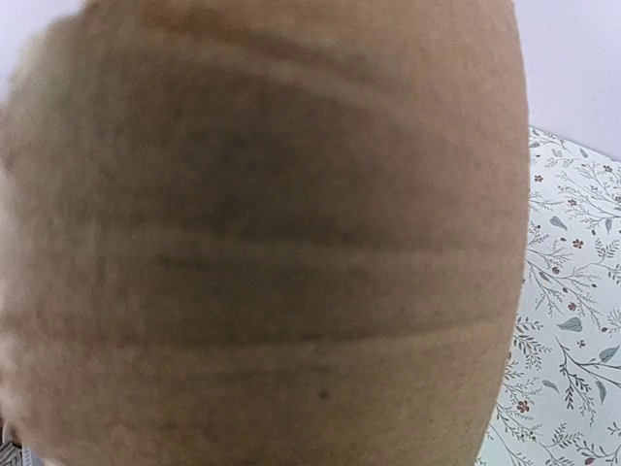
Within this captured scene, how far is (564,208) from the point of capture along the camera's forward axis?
39.6 centimetres

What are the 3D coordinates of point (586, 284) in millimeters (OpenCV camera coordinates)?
(346, 68, 314)

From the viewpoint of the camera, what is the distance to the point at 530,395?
0.268 metres

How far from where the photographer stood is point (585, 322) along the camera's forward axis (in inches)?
11.27

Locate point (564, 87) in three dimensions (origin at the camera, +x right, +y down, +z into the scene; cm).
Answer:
(44.5, -25.2, 42.7)

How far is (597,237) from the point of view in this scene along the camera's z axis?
0.343 meters

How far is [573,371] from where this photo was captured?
260 mm

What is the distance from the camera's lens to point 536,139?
0.507 metres

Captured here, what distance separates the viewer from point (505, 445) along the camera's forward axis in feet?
0.807

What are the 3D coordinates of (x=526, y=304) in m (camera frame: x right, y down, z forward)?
(0.260, 0.089, 0.337)

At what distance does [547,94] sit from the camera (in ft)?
1.528

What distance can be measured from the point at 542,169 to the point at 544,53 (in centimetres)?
20.7

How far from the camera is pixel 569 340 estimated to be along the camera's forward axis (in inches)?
11.19
